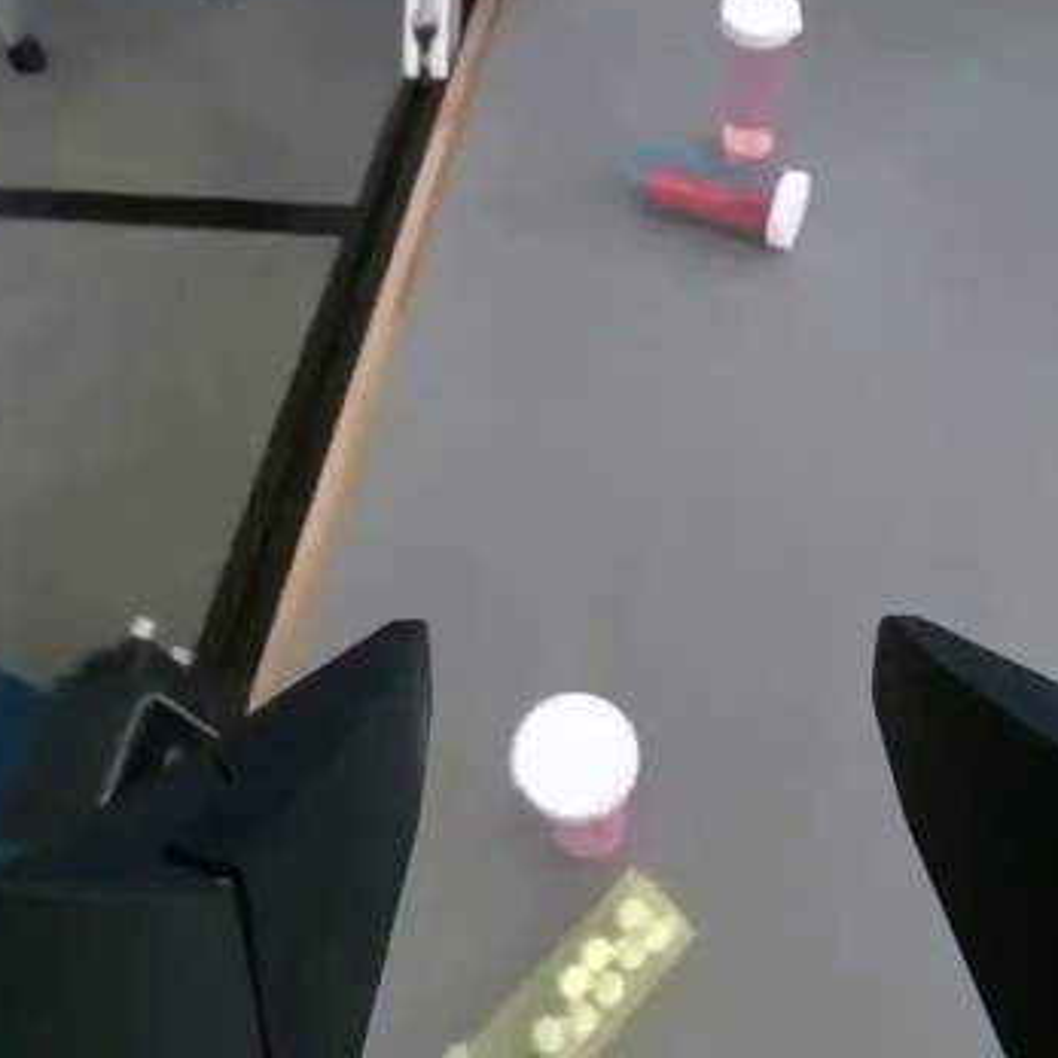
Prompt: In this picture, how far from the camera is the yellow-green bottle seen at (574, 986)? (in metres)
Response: It's 0.231 m away.

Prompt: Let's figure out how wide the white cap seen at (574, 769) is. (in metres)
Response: I'd estimate 0.027 m.

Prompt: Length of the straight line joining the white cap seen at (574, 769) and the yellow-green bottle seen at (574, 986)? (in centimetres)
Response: Best guess: 6.5 cm.

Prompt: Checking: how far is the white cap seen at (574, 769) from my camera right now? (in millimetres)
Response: Close to 204 mm.

